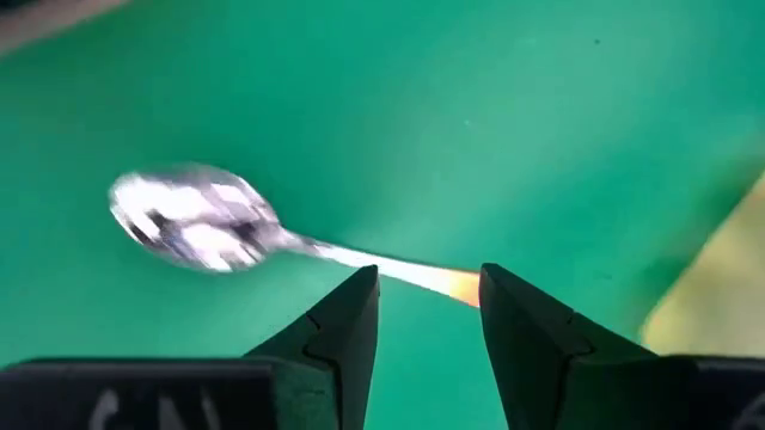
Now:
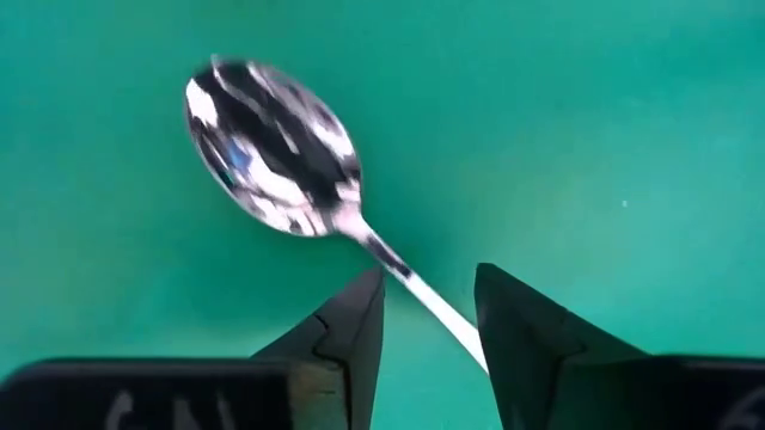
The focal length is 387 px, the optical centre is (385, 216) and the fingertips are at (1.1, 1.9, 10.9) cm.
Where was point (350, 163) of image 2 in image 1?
[258, 201]
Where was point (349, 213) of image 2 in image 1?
[277, 232]
